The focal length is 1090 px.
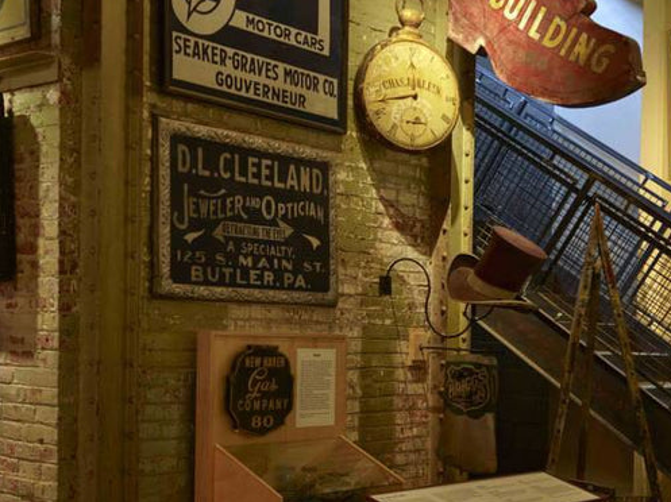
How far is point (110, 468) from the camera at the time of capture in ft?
16.8

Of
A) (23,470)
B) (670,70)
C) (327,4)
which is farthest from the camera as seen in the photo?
(670,70)

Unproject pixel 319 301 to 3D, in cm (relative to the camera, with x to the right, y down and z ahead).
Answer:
(-9, 29, 614)

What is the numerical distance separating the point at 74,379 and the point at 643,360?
4245mm

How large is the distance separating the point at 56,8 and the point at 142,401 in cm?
193

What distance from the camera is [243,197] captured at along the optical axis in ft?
18.9

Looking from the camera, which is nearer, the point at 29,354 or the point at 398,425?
the point at 29,354

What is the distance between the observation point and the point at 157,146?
5336mm

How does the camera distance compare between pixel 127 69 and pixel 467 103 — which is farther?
pixel 467 103

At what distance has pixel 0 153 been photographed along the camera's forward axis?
5294mm

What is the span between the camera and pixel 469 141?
722 centimetres

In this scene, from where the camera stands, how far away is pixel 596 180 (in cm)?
731

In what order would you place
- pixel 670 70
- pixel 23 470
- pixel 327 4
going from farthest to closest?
pixel 670 70
pixel 327 4
pixel 23 470

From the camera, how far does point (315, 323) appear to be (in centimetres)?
618

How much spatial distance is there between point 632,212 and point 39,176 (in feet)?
17.5

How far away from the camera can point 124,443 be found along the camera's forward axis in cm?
519

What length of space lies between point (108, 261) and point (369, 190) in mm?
1967

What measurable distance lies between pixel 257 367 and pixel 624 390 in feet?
8.86

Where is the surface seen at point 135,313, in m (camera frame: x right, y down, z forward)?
(-0.96, 0.30, 5.20)

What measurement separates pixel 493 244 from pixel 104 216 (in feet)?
7.48

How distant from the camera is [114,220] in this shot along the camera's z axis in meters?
5.13

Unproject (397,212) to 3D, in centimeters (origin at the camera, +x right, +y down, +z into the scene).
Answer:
(38, -24, 675)
